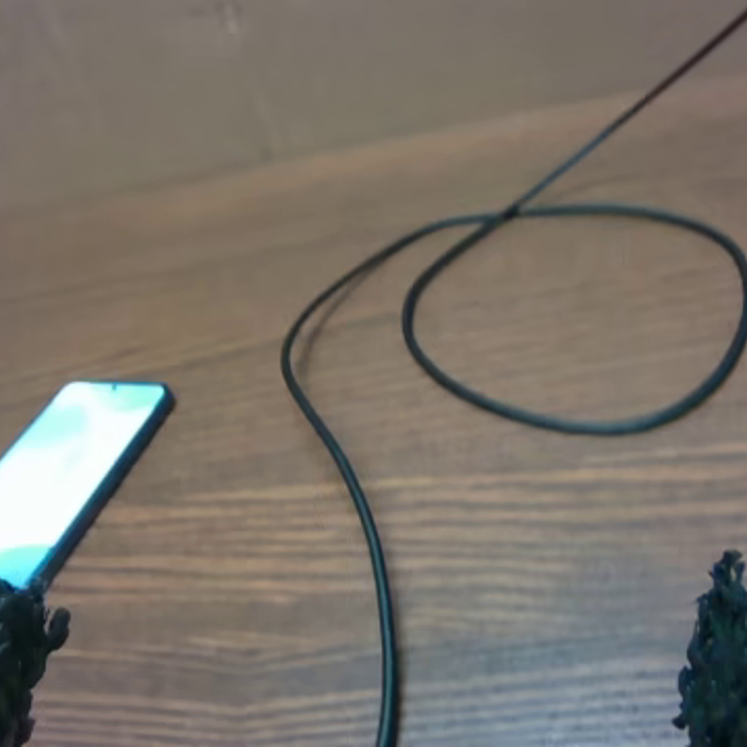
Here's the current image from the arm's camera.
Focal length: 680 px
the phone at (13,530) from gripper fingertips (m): 0.265
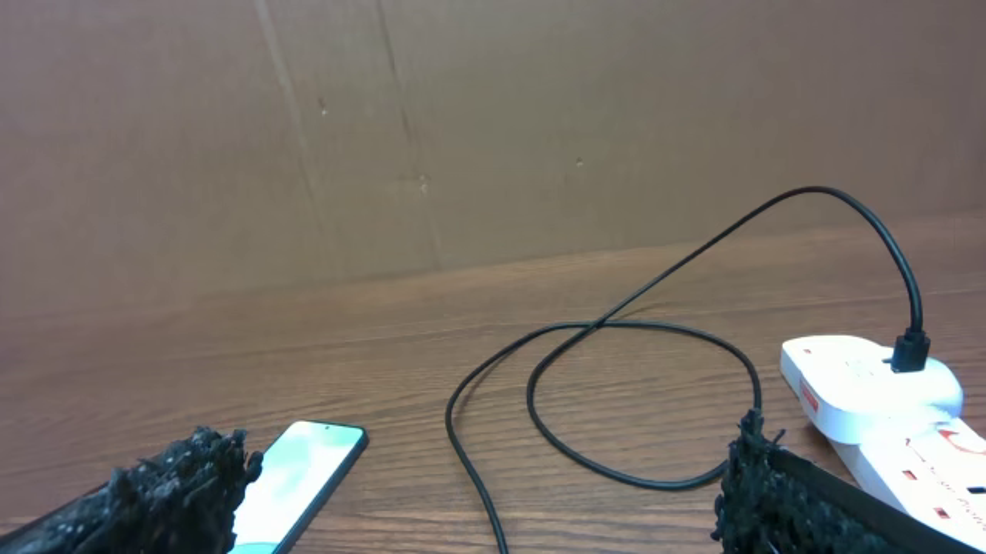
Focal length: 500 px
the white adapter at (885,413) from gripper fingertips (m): 0.269
